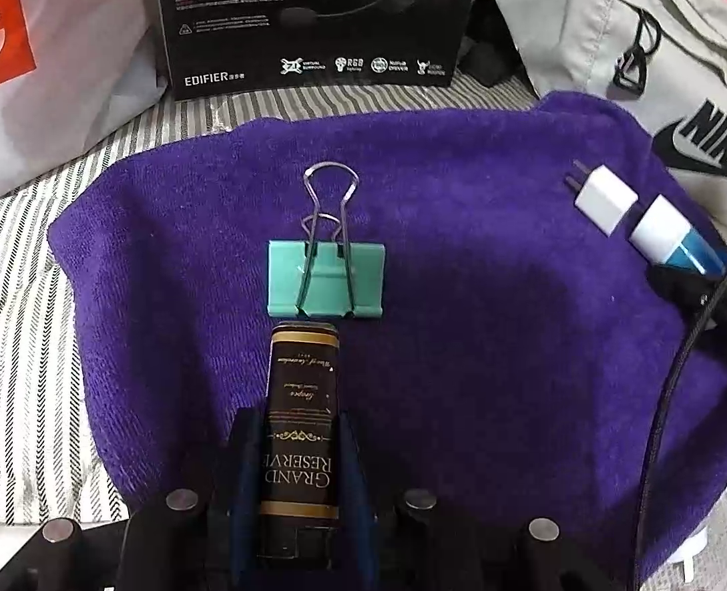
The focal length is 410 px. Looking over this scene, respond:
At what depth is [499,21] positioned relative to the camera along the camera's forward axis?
298 mm

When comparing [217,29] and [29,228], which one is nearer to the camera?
[29,228]

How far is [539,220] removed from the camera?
0.20 m

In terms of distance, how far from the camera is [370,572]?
0.203ft

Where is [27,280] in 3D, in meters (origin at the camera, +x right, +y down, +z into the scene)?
(-0.156, -0.009, 0.144)

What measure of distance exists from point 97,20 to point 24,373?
0.18m

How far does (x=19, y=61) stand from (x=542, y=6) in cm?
34.3

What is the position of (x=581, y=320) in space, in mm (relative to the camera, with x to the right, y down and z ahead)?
(101, 10, 169)

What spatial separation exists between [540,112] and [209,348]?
0.736ft

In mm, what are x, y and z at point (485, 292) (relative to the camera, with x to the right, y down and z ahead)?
(51, -1, 168)

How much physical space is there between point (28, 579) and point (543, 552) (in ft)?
0.31

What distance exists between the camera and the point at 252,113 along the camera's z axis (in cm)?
23.5

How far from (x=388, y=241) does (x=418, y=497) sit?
0.386ft

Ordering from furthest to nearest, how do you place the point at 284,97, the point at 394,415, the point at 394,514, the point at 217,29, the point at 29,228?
the point at 284,97, the point at 217,29, the point at 29,228, the point at 394,415, the point at 394,514

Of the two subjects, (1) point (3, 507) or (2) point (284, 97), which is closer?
(1) point (3, 507)

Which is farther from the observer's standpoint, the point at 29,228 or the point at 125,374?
the point at 29,228

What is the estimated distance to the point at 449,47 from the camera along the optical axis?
0.26m

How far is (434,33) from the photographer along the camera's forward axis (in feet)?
0.82

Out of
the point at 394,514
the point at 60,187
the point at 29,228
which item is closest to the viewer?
the point at 394,514

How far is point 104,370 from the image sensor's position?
0.308 feet

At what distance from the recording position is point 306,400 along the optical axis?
0.11 meters

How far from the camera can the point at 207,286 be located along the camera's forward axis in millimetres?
145

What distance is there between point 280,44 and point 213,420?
0.756 ft
